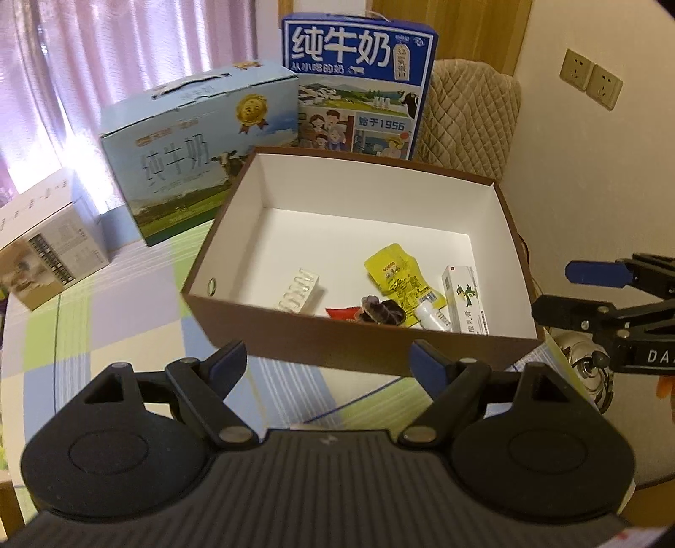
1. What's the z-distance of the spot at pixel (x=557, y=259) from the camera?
29.8 inches from the camera.
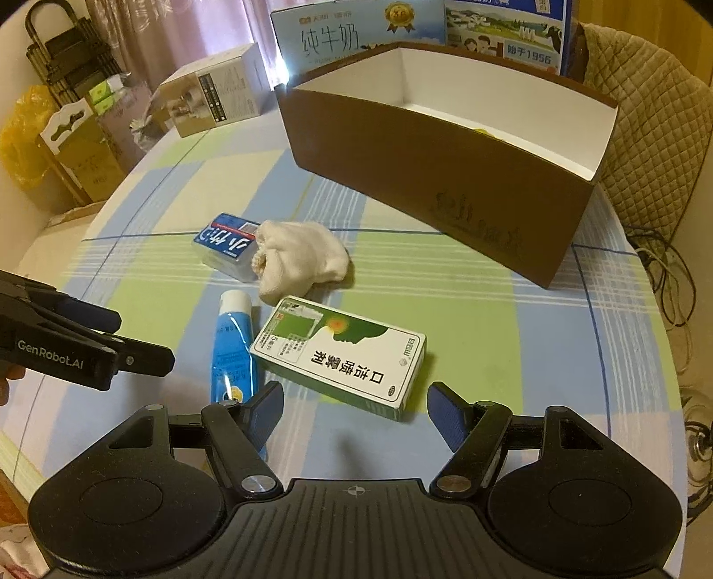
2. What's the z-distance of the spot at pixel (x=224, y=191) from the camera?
16.1 inches from the camera.
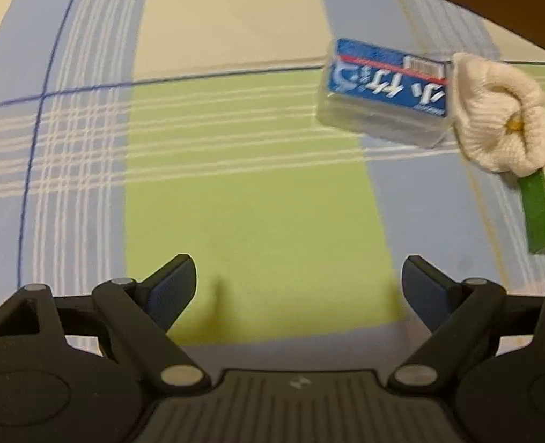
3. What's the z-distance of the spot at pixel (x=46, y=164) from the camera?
9.1 inches from the camera.
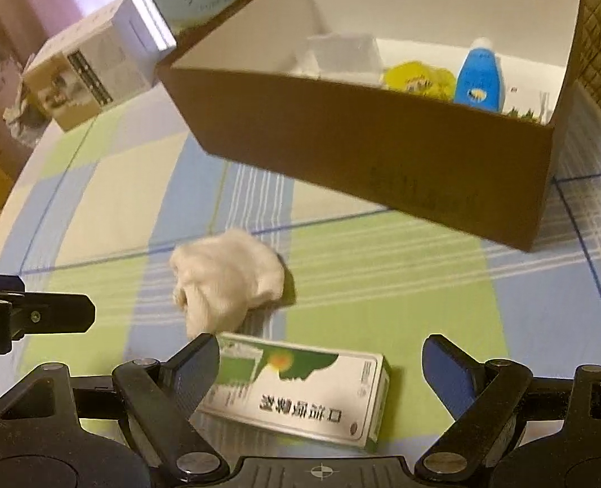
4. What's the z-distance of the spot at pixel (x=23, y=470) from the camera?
1.9 inches from the camera.
